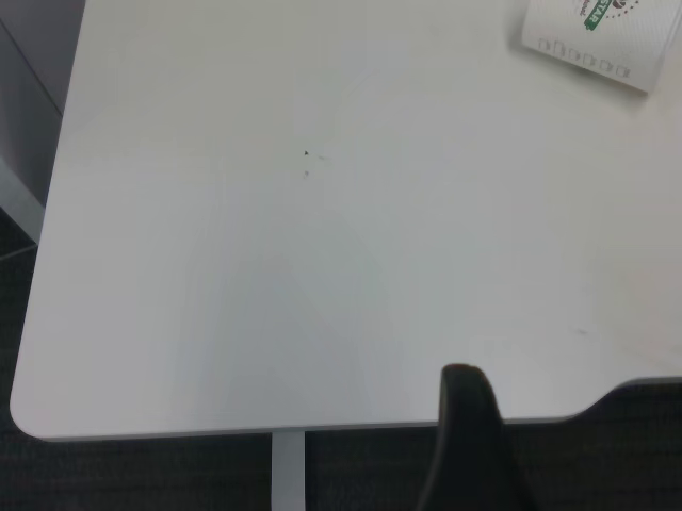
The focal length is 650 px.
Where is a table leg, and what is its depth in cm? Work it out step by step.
Pixel: (288, 495)
Endpoints: (272, 471), (304, 471)
Apparent size = 304 − 272 = 32 px
Physical size ≈ 6.6 cm
Distance = focal length × physical size / apparent size = 650 × 6.6 / 32 = 134.1 cm
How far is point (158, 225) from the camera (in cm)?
54.5
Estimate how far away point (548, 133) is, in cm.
57.0
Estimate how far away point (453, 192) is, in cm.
54.9
